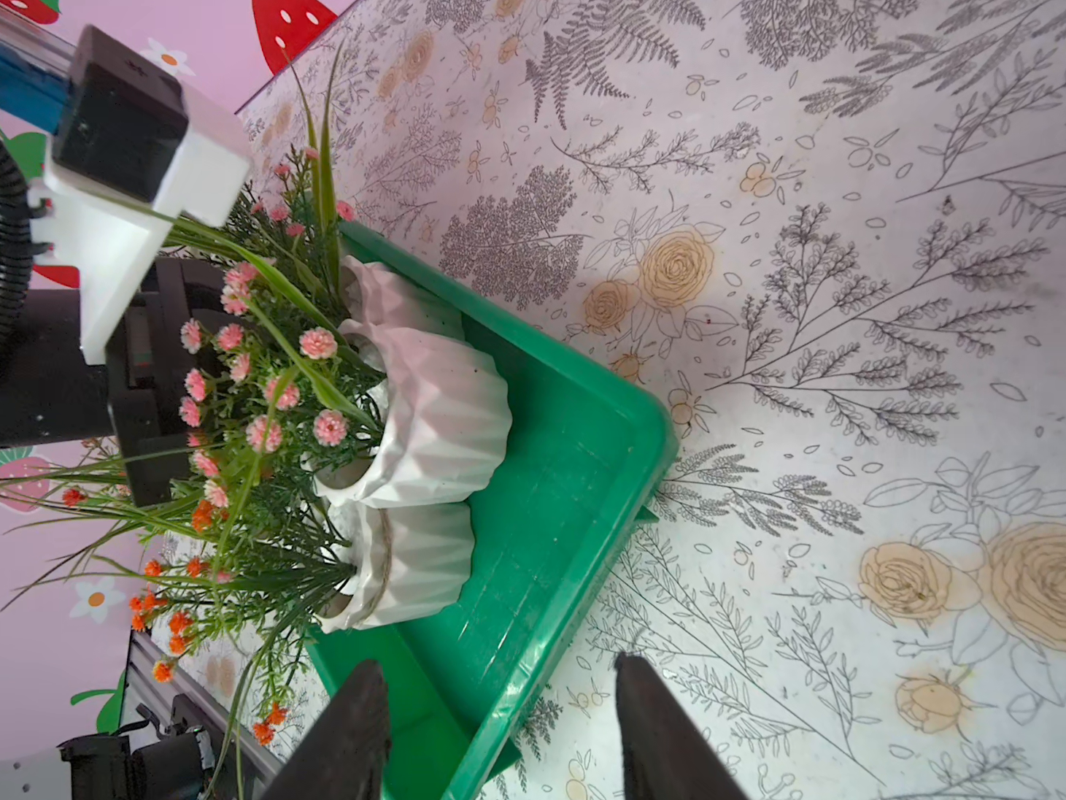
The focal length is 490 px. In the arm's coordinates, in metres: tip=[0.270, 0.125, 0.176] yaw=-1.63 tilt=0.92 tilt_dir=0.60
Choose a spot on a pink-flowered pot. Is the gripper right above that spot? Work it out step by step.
Pink-flowered pot: pixel (434, 422)
Spot straight below the gripper: (734, 601)
Error right in the picture ≈ -0.096 m
Error up in the picture ≈ 0.072 m
Picture right, in the arm's axes = (cos(yaw), sin(yaw)) = (cos(-1.63), sin(-1.63)) = (-0.059, -0.998)
Picture up, in the arm's axes = (-sin(yaw), cos(yaw)) = (0.998, -0.059)
Move = error right × picture right + error up × picture up = -0.096 × (-0.059, -0.998) + 0.072 × (0.998, -0.059) = (0.078, 0.092) m
Target = tip + move = (0.270, 0.125) + (0.078, 0.092) = (0.348, 0.217) m
Length of the move = √(0.078² + 0.092²) = 0.121 m
Lined up (within 0.02 m)? 0.121 ≥ 0.02, so no
